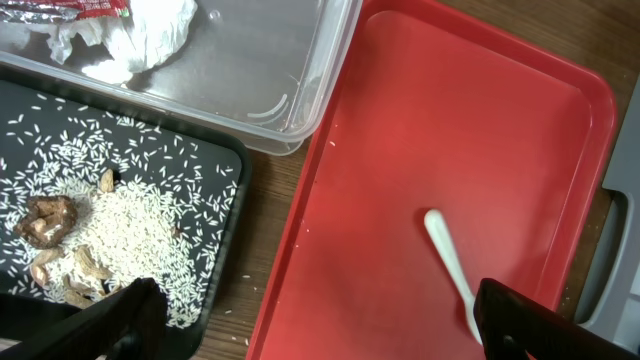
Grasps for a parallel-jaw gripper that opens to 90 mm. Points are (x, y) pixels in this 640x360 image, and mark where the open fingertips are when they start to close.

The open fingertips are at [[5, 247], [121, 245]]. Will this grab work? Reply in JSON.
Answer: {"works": false, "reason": "slips"}

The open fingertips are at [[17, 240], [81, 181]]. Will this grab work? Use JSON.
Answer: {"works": true}

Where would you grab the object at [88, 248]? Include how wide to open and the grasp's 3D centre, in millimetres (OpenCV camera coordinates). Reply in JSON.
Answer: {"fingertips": [[38, 189], [89, 289]], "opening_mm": 89, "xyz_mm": [-207, 48, 258]}

